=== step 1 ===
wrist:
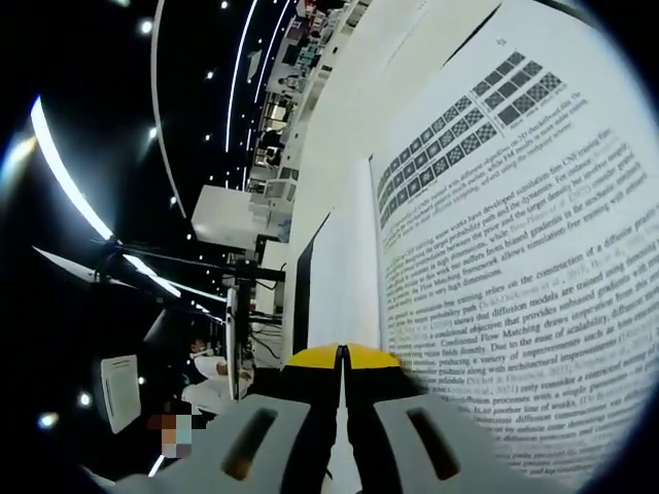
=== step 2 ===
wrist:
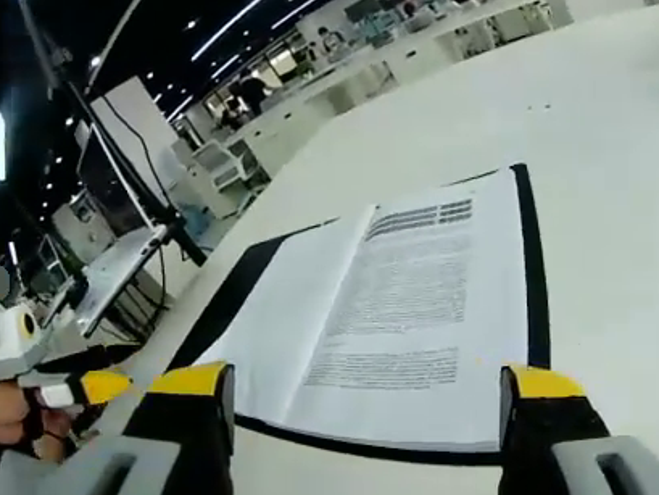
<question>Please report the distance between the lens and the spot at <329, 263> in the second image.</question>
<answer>41.4cm</answer>
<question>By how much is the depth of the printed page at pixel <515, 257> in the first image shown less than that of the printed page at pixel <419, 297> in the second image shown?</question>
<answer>22.9cm</answer>
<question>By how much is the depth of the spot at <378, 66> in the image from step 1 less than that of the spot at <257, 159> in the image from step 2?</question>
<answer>300.0cm</answer>
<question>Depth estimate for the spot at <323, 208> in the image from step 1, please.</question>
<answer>30.9cm</answer>
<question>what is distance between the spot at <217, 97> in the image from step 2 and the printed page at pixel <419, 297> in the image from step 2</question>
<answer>586.1cm</answer>
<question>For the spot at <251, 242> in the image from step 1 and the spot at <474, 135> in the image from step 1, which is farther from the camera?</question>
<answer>the spot at <251, 242> in the image from step 1</answer>
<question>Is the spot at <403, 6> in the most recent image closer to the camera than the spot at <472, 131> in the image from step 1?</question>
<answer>no</answer>
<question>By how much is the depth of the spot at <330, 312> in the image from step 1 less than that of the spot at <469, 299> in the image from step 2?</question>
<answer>4.2cm</answer>
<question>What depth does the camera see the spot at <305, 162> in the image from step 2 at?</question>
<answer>90.1cm</answer>
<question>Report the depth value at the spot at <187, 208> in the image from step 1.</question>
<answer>379.1cm</answer>
